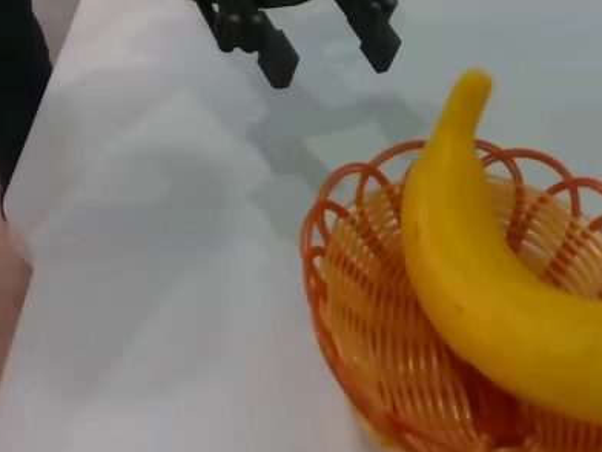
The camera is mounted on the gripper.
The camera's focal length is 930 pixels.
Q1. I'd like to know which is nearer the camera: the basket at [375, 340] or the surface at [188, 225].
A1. The basket at [375, 340].

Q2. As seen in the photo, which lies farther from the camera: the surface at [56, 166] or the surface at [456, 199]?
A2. The surface at [56, 166].

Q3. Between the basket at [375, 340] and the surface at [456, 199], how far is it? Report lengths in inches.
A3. 2.3 inches.

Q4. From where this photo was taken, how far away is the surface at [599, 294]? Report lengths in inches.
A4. 13.2 inches.

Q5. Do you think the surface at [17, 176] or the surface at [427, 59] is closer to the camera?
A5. The surface at [17, 176].

